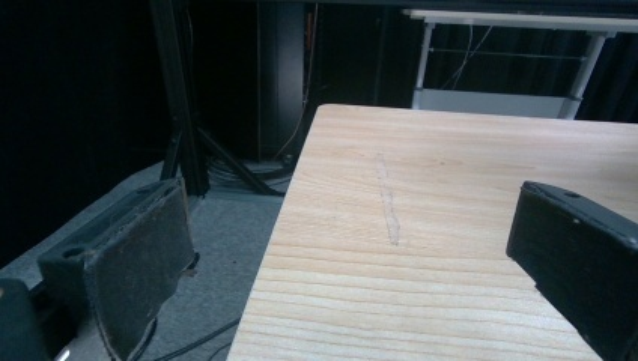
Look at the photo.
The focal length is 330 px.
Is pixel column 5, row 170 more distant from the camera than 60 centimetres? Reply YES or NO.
YES
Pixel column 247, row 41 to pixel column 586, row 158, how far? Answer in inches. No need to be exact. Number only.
50
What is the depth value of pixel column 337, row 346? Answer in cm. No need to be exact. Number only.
15
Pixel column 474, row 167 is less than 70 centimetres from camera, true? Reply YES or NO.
YES
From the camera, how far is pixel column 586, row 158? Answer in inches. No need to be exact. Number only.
14
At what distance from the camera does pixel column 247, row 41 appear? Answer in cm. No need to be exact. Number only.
134
